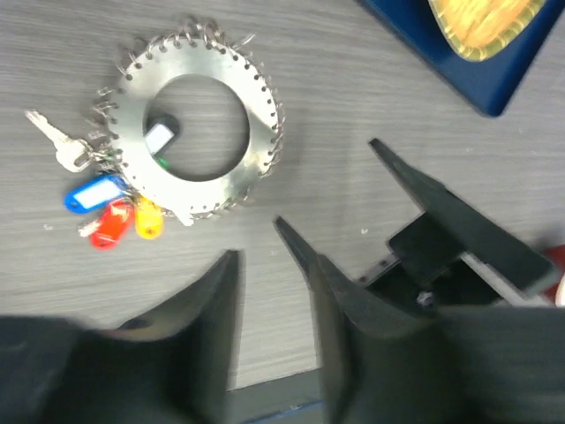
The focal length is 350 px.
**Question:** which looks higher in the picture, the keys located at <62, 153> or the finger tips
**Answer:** the keys located at <62, 153>

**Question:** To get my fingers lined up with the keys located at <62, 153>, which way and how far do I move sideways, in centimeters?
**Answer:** left 16.5

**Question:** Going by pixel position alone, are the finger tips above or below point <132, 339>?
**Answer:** above

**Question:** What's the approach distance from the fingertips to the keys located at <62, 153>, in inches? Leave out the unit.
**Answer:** 4.9

